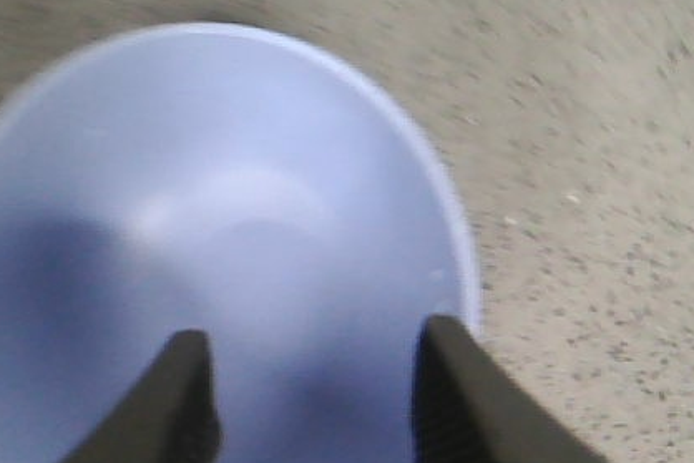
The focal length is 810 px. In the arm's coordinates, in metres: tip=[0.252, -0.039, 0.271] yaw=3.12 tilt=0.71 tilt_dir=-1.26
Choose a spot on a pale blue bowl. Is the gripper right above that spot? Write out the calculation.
Pale blue bowl: pixel (193, 281)
Spot straight below the gripper: (449, 396)
Error right in the image ≈ -0.081 m
Error up in the image ≈ 0.040 m
Image right, in the arm's axes = (cos(yaw), sin(yaw)) = (cos(3.12), sin(3.12)) = (-1.000, 0.022)
Image up, in the arm's axes = (-sin(yaw), cos(yaw)) = (-0.022, -1.000)
Move = error right × image right + error up × image up = -0.081 × (-1.000, 0.022) + 0.040 × (-0.022, -1.000) = (0.080, -0.042) m
Goal = tip + move = (0.252, -0.039) + (0.080, -0.042) = (0.332, -0.081) m
Length of the move = √(0.080² + (-0.042)²) = 0.090 m
Lined up (within 0.02 m)? 0.090 ≥ 0.02, so no
